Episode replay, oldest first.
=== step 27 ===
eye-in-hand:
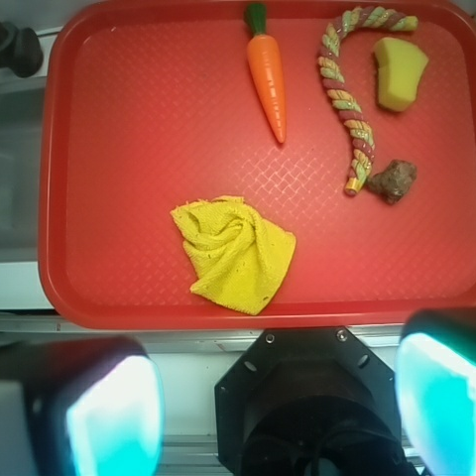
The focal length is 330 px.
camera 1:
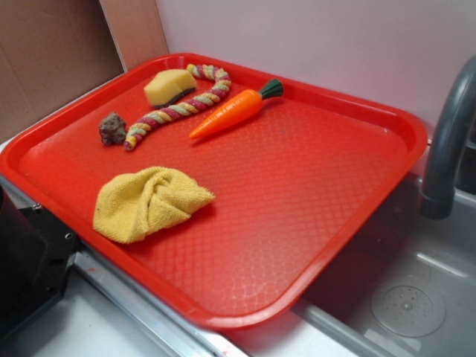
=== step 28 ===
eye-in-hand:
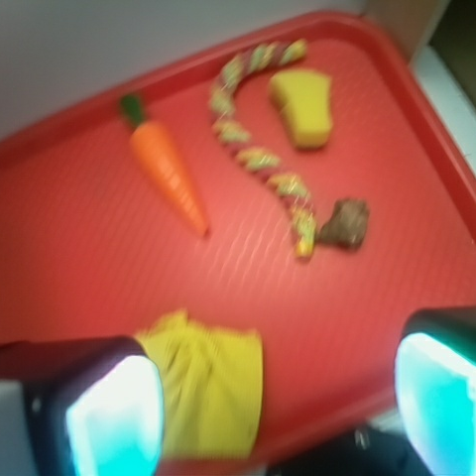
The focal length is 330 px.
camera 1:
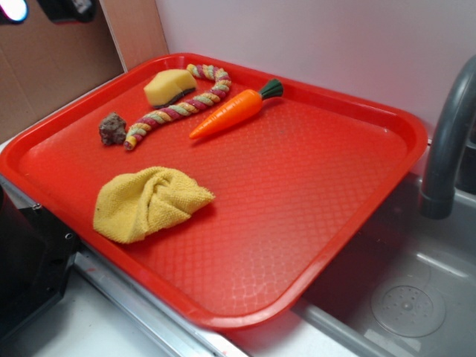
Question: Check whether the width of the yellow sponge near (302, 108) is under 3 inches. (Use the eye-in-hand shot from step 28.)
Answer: Yes

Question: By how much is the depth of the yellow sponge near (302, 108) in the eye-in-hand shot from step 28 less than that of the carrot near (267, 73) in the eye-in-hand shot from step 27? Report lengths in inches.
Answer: 1.7 inches

